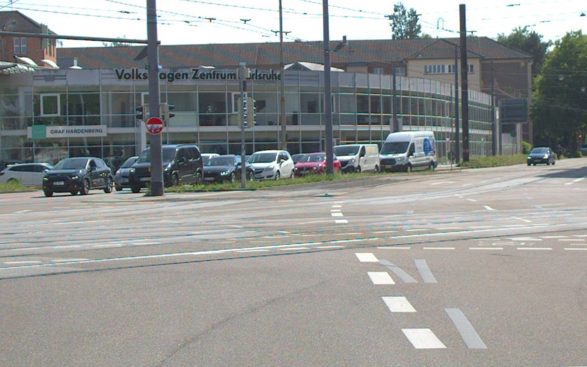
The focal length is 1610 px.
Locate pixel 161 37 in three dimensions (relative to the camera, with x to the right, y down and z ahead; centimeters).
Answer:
(-457, -502, 5559)

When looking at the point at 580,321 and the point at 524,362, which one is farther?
the point at 580,321

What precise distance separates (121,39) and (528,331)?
42907mm

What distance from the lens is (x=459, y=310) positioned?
52.7 ft

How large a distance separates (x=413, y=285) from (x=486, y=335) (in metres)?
4.79

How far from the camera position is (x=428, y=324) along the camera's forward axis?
14965mm

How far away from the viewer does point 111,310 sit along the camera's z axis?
15.9 m

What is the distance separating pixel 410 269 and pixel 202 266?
8.88 ft

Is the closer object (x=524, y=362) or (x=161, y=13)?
(x=524, y=362)

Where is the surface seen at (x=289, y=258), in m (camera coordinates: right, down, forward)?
(-0.06, 1.03, 22.41)

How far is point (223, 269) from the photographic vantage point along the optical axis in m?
20.5

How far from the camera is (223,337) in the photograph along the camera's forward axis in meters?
13.9

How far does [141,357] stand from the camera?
12.4 meters

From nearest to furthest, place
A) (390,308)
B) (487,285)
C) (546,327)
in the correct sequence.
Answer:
(546,327) < (390,308) < (487,285)

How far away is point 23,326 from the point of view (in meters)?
14.5

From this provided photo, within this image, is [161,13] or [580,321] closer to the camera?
[580,321]

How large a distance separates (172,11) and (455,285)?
3815cm

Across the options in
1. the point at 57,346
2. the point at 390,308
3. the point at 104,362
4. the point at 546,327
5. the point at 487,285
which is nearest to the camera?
the point at 104,362

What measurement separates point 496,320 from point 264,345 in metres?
2.67

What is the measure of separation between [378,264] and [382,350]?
8251 millimetres

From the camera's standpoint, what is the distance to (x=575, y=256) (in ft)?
74.1

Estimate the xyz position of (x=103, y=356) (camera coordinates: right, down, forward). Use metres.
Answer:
(-1.47, 1.33, 12.41)

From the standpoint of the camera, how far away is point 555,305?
16.4m
